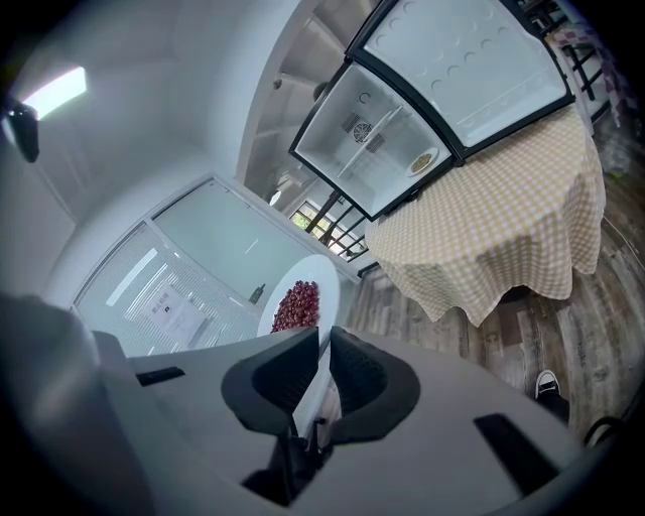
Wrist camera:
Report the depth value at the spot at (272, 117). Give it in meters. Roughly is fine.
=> 2.74
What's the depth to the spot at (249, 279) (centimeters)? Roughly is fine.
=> 134
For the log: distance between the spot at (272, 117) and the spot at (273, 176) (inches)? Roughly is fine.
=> 77
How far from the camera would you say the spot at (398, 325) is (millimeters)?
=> 1012
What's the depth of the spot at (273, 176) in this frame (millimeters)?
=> 4537
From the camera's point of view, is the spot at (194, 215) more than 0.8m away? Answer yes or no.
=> Yes.
